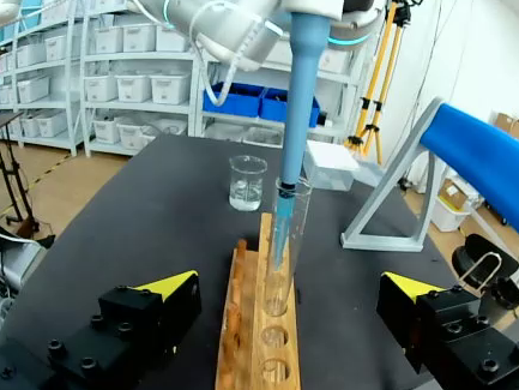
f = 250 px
**need width of the test tube**
1.8 centimetres

